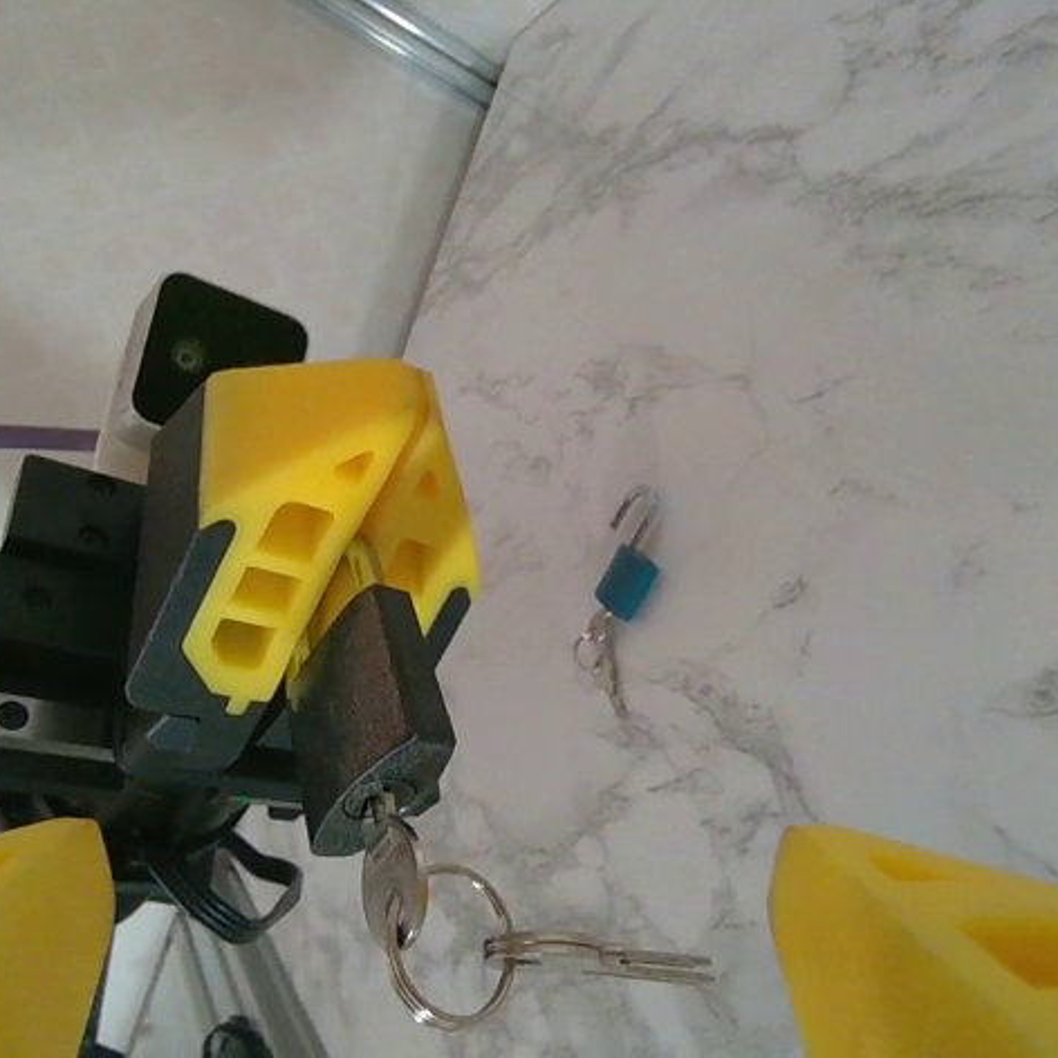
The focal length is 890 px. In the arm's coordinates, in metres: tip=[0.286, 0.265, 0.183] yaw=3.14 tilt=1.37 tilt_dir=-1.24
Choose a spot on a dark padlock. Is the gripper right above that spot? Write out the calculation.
Dark padlock: pixel (375, 709)
Going straight down, the gripper lands: right of the image
Gap right in the image ≈ -0.017 m
Gap up in the image ≈ 0.028 m
Image right, in the arm's axes = (cos(yaw), sin(yaw)) = (cos(3.14), sin(3.14)) = (-1.000, 0.002)
Image up, in the arm's axes = (-sin(yaw), cos(yaw)) = (-0.002, -1.000)
Move = gap right × image right + gap up × image up = -0.017 × (-1.000, 0.002) + 0.028 × (-0.002, -1.000) = (0.017, -0.028) m
Goal = tip + move = (0.286, 0.265) + (0.017, -0.028) = (0.303, 0.237) m
Distance to move = √(0.017² + (-0.028)²) = 0.033 m
Lined up (within 0.02 m)? 0.033 ≥ 0.02, so no
